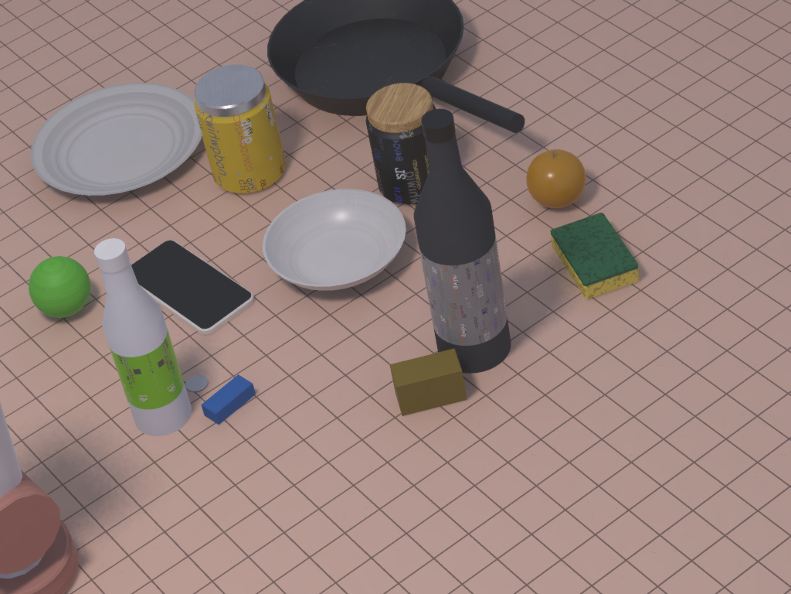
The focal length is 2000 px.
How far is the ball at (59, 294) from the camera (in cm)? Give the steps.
Actual size ~ 6.6 cm
Edge pixels: (59, 256), (59, 317)
Apparent size = 317 - 256 = 61 px
Depth = focal length * actual size / apparent size = 2000 * 6.6 / 61 = 216.4 cm
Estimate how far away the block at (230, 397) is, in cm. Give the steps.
Actual size ~ 5.7 cm
Edge pixels: (207, 417), (250, 381)
Apparent size = sqrt((250 - 207)**2 + (417 - 381)**2) = 56 px
Depth = focal length * actual size / apparent size = 2000 * 5.7 / 56 = 203.6 cm
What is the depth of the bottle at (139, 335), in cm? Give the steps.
Actual size ~ 5.8 cm
Edge pixels: (109, 345), (166, 327)
Apparent size = sqrt((166 - 109)**2 + (345 - 327)**2) = 60 px
Depth = focal length * actual size / apparent size = 2000 * 5.8 / 60 = 193.3 cm
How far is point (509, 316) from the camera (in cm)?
209.4
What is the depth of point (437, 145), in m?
1.868
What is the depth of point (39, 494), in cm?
183.0
